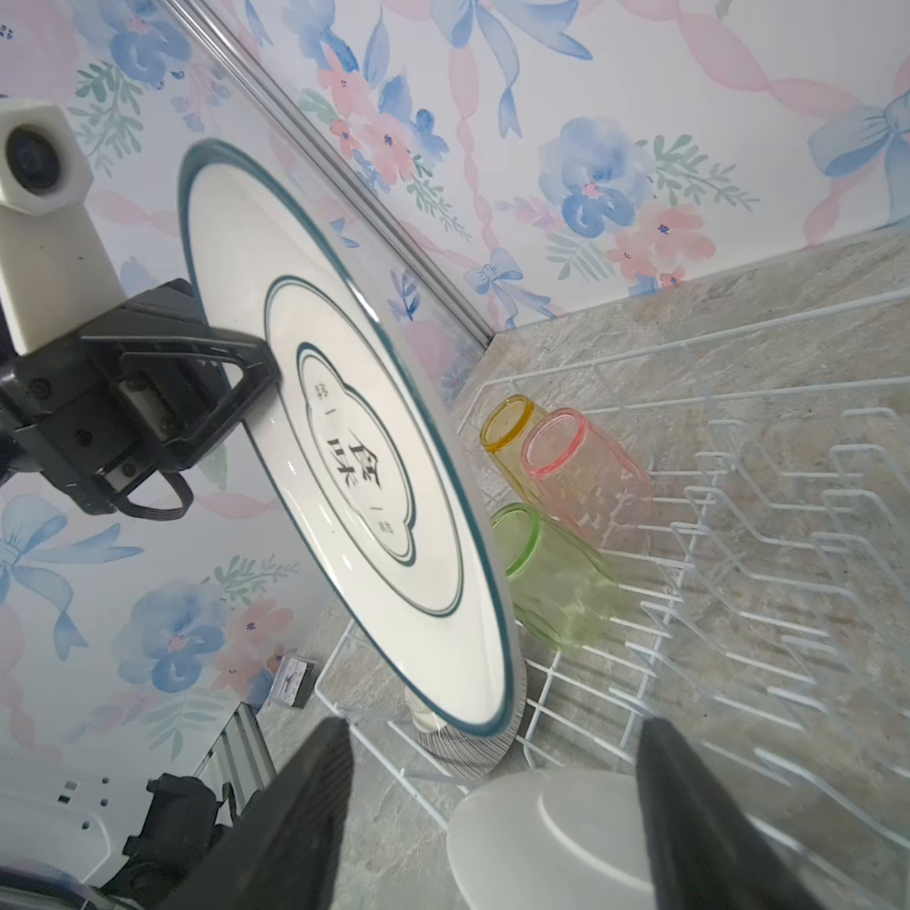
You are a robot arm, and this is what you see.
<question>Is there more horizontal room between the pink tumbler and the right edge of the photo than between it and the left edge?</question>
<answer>no</answer>
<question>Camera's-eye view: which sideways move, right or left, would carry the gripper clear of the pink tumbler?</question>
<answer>left</answer>
